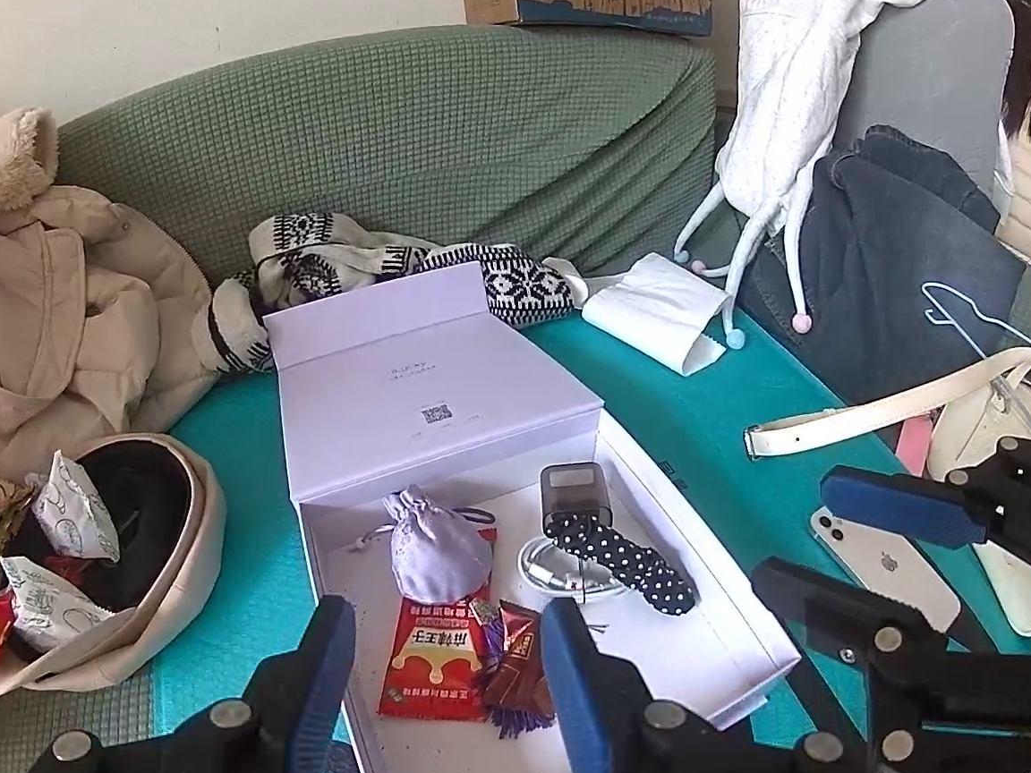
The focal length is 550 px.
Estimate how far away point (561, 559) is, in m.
0.348
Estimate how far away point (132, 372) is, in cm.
43.7
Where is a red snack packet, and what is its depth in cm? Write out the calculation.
Position in the image: (438, 643)
Edge pixels: (394, 643), (489, 652)
Size in pixels = sqrt((489 - 394)^2 + (652 - 643)^2) = 95 px
Real size ≈ 5.6 cm
Distance = focal length * real size / size in pixels = 550 * 5.6 / 95 = 32.4 cm
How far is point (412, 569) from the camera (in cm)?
31.5
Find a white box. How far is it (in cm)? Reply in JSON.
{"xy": [404, 385], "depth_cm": 44.2}
